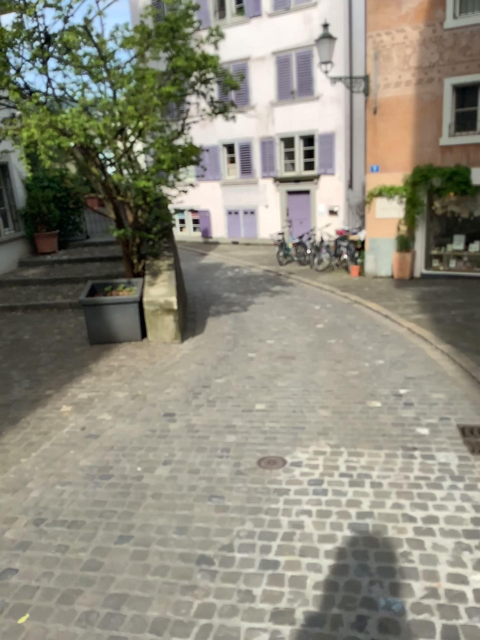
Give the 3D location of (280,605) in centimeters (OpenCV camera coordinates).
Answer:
(16, 114, 205)

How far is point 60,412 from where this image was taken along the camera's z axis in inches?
167

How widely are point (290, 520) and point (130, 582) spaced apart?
0.82 meters

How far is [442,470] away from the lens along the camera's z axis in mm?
2996

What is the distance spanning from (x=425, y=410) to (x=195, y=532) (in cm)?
214

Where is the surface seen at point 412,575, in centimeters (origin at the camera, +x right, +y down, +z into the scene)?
(72, 108, 216)

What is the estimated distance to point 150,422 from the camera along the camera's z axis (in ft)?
12.9

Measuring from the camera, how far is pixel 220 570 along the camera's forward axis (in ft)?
7.45

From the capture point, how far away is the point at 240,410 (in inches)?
162

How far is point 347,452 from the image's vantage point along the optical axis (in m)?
3.29

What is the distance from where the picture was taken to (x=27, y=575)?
230 centimetres

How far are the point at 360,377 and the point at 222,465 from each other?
6.58ft

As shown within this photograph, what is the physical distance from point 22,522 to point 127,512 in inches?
21.3

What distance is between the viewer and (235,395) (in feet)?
14.7

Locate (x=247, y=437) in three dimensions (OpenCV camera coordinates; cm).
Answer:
(6, 86, 360)

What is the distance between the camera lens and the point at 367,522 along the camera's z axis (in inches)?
100.0

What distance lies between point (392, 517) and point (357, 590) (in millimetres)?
558
